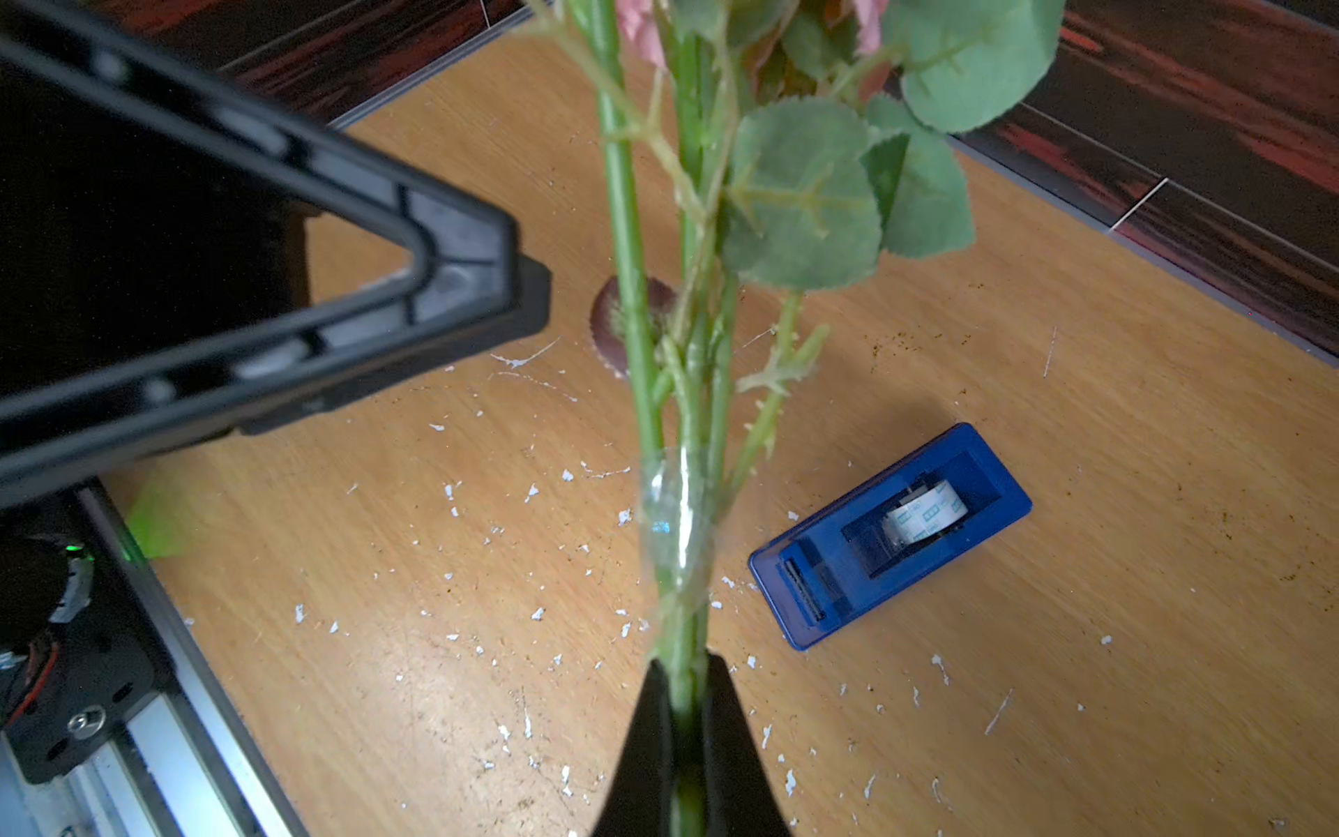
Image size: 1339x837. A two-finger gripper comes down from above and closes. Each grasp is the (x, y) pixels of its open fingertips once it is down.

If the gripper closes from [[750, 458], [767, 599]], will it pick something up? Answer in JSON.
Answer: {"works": false, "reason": "slips"}

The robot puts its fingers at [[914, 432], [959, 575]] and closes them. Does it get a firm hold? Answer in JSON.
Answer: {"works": true}

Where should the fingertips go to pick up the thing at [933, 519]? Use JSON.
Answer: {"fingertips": [[845, 474], [932, 597]]}

